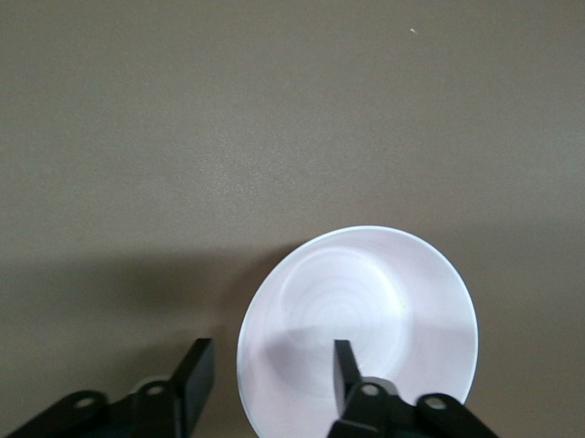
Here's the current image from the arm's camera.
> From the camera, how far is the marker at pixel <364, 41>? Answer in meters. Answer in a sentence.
I can't see the marker here.
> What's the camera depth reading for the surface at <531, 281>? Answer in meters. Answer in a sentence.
The camera is 0.23 meters from the surface at <531, 281>.
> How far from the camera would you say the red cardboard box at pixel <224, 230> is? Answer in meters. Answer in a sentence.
I don't see the red cardboard box anywhere in the frame.
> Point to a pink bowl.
<366, 300>
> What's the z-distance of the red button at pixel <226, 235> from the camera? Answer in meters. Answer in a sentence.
I can't tell, because I don't see any red button.
